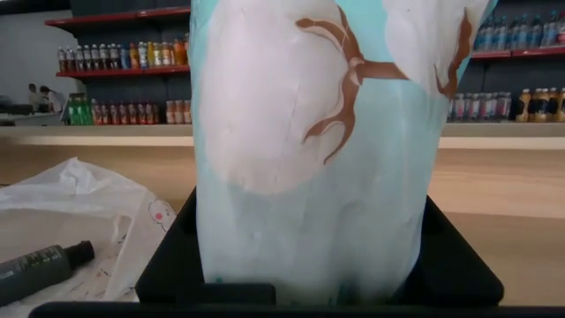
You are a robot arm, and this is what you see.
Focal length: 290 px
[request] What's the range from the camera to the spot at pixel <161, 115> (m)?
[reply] Close to 2.162 metres.
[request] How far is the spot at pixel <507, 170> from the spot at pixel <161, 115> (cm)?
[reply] I'd say 213.3 centimetres.
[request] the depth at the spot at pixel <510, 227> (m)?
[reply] It's 0.486 metres away.
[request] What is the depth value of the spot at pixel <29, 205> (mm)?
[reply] Roughly 388 millimetres.
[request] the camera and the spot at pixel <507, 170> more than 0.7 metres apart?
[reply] No
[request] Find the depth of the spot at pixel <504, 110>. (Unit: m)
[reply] Roughly 1.588 metres from the viewpoint.
